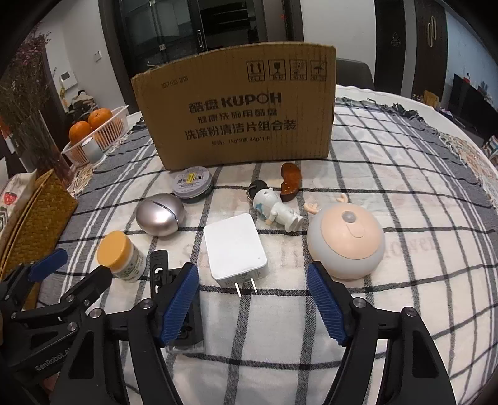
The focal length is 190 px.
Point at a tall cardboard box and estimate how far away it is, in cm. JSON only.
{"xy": [258, 102], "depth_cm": 17.7}
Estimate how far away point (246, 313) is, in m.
0.13
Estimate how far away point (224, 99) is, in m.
0.18
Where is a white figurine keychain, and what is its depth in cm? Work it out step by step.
Pixel: (267, 203)
Edges: (256, 194), (295, 230)
Span in pixels = sqrt((295 - 256)**2 + (230 - 194)**2) = 53 px
Real span ~ 5.0 cm
Distance = focal length * real span / span in pixels = 190 * 5.0 / 53 = 17.9 cm
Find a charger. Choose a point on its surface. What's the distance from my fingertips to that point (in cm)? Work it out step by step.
Where the fingertips would meet: pixel (253, 267), depth ~ 12.9 cm
Charger: pixel (236, 253), depth ~ 14.4 cm
Forward = object depth - fingertip depth = 14.4 - 12.9 = 1.5 cm
Right of the fingertips ~ -1.3 cm
Down from the fingertips ~ -0.7 cm
Distance = sqrt(forward**2 + right**2 + down**2) = sqrt(1.5**2 + (-1.3)**2 + (-0.7)**2) = 2.1 cm
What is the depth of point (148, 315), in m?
0.06
